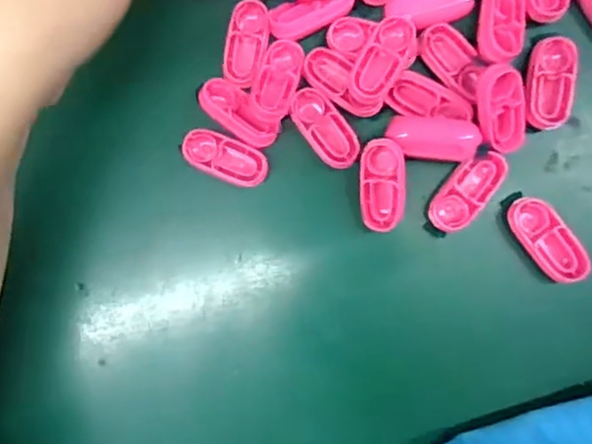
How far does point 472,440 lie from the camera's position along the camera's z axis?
234mm

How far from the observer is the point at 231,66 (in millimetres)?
242

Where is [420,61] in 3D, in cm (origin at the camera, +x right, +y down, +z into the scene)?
(4.7, -6.2, 24.5)

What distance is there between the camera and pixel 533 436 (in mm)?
232

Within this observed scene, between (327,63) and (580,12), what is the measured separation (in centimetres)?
9.9

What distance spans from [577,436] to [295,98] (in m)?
0.152

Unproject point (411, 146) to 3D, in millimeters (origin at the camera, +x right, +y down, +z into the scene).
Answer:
(42, -29, 239)

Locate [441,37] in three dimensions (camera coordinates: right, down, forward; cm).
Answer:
(5.4, -7.0, 24.1)

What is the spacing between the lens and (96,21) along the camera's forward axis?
0.168 metres

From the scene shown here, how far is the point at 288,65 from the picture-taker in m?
0.240

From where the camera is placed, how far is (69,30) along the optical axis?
0.163 metres

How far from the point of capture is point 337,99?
0.243m

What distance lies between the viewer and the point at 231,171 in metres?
0.242

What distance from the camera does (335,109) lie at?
242 mm
